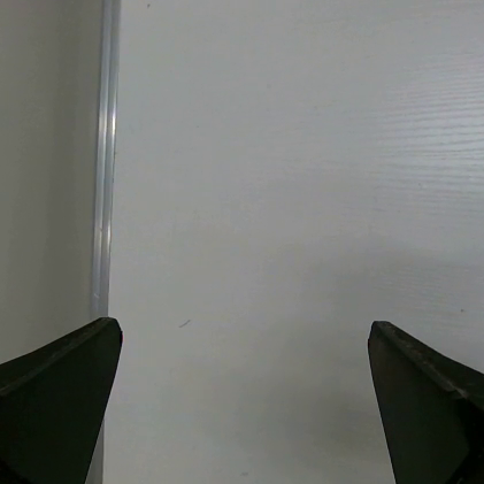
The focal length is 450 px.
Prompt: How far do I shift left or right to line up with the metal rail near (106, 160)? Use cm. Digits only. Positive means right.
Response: -13.7

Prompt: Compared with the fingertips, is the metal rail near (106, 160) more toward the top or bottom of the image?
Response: Top.

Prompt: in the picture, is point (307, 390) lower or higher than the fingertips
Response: Lower.

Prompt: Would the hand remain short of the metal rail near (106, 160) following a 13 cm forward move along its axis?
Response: Yep.

